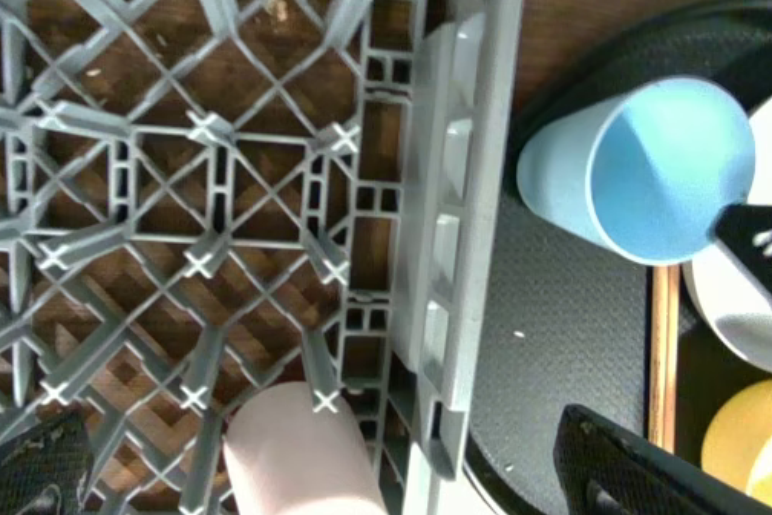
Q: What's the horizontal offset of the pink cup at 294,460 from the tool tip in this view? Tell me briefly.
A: Looks like 1.4 cm left.
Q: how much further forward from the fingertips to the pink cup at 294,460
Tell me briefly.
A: Around 8.6 cm to go.
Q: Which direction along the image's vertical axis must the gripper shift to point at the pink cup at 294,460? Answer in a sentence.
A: Move the hand down.
